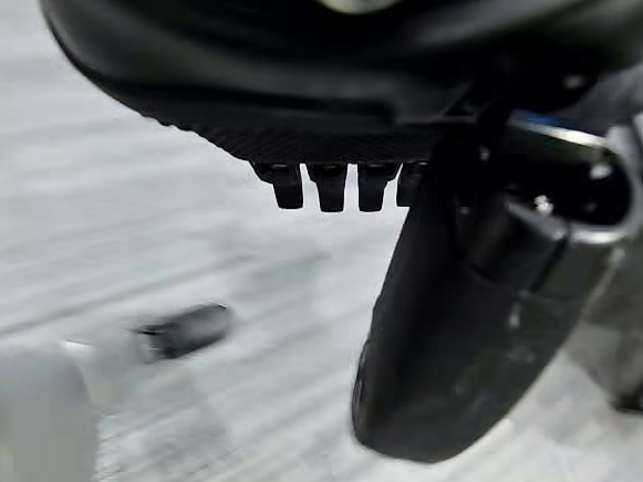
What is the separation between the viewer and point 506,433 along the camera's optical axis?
0.68 metres

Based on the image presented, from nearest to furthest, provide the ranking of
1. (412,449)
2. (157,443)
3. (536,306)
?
(536,306) < (412,449) < (157,443)

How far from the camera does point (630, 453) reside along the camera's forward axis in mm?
745

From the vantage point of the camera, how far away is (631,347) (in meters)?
0.81

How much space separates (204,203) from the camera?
0.61 m

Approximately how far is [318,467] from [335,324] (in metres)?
0.24

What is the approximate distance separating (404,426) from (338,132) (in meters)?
0.06

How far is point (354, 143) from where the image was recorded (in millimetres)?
65

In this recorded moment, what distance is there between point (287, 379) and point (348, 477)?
0.20 meters

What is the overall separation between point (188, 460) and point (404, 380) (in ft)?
1.93

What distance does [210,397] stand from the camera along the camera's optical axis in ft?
1.78

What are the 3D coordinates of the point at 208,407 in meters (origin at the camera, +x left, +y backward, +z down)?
(0.178, -0.538, 0.265)

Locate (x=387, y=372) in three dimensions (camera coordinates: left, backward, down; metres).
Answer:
(-0.014, -0.067, 0.027)

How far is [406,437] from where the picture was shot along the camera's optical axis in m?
0.07

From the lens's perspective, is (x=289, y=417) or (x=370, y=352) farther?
(x=289, y=417)

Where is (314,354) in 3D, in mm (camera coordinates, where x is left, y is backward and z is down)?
(11, -597, 205)

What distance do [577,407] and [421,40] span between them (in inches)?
39.75

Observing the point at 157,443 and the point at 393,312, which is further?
the point at 157,443

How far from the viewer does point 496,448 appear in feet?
2.17

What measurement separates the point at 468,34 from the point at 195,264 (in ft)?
1.94

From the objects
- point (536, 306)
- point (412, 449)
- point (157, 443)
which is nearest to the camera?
point (536, 306)

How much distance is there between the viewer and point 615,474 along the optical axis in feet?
2.37

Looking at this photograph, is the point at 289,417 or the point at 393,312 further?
the point at 289,417
